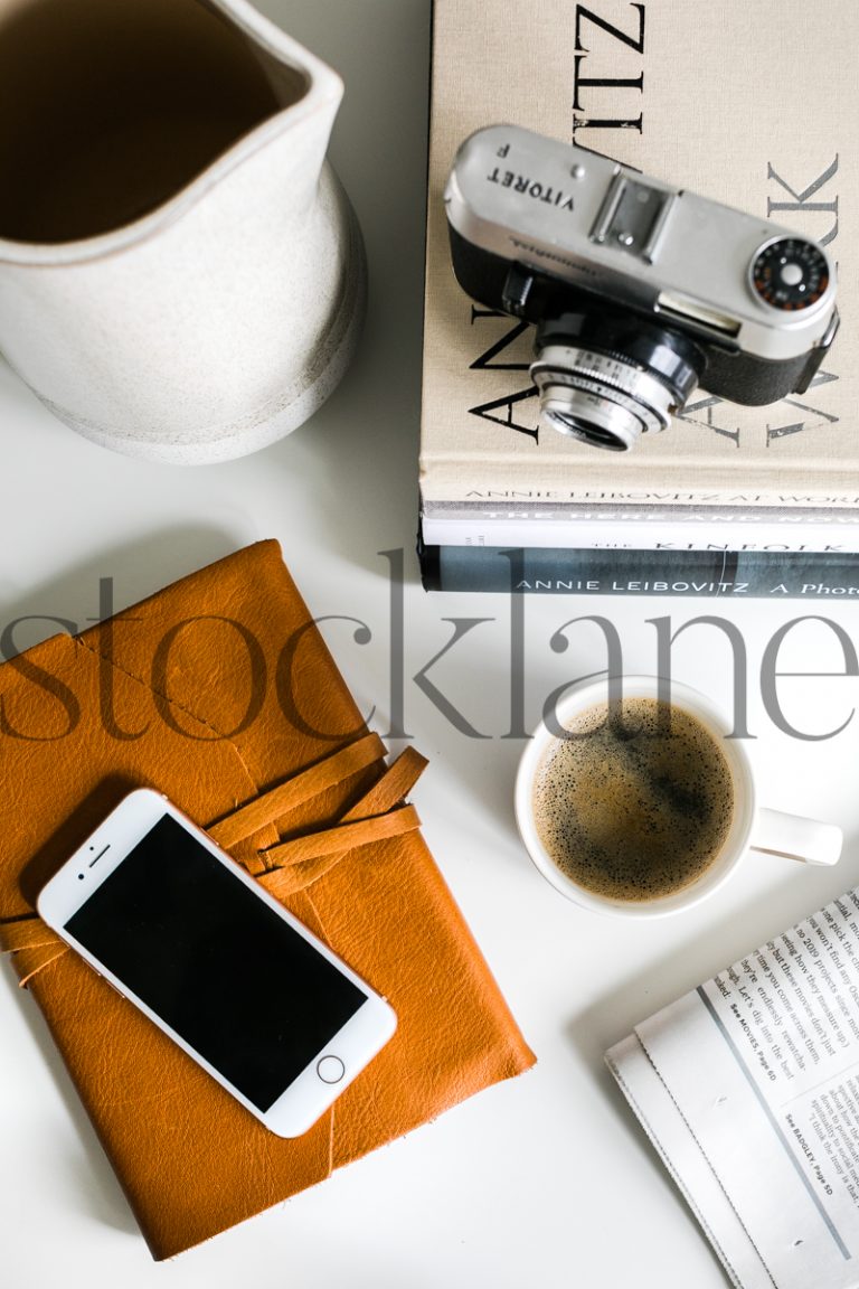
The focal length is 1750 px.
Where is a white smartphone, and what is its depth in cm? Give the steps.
Location: (215, 961)
Edges: (86, 840), (347, 1085)
Apparent span = sqrt((347 - 86)**2 + (1085 - 840)**2) = 358 px
Physical span ~ 13.2 cm
Distance from the camera = focal length * physical span / apparent span = 1750 * 13.2 / 358 = 64.5 cm
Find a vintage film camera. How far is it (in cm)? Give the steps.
Location: (634, 284)
Edges: (444, 198), (815, 369)
Apparent span = sqrt((815 - 444)**2 + (369 - 198)**2) = 409 px
Physical span ~ 12.2 cm
Distance from the camera = focal length * physical span / apparent span = 1750 * 12.2 / 409 = 52.2 cm
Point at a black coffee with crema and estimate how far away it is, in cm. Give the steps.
Location: (634, 800)
Edges: (575, 881), (694, 718)
Apparent span = sqrt((694 - 575)**2 + (881 - 718)**2) = 202 px
Physical span ~ 7.6 cm
Distance from the camera = focal length * physical span / apparent span = 1750 * 7.6 / 202 = 65.8 cm
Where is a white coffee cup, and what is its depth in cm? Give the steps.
Location: (742, 820)
Edges: (524, 755), (840, 854)
Apparent span = sqrt((840 - 524)**2 + (854 - 755)**2) = 331 px
Physical span ~ 11.8 cm
Distance from the camera = focal length * physical span / apparent span = 1750 * 11.8 / 331 = 62.4 cm
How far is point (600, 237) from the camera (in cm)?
51.8
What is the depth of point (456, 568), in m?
0.658
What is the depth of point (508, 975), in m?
0.672
